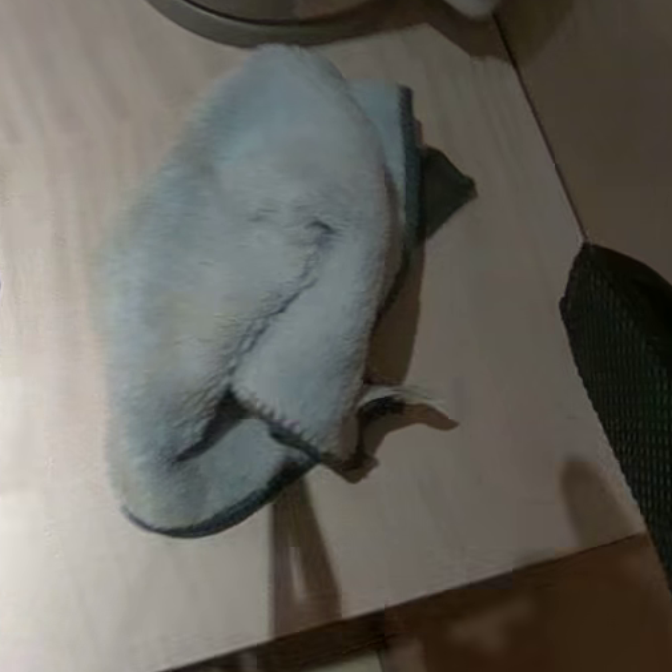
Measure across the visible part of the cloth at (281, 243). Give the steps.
Actual size ≈ 16.0 cm
Endpoints: (251, 514), (303, 48)
Apparent size = √((303 − 251)² + (514 − 48)²) = 469 px
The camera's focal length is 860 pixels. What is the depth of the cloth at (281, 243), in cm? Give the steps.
Distance from the camera = focal length × actual size ÷ apparent size = 860 × 16.0 ÷ 469 = 29.3 cm
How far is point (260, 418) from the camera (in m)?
0.295
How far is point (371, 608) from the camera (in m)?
0.293
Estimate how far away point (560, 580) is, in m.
0.302
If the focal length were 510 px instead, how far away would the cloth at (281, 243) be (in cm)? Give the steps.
Distance from the camera = focal length × actual size ÷ apparent size = 510 × 16.0 ÷ 469 = 17.4 cm
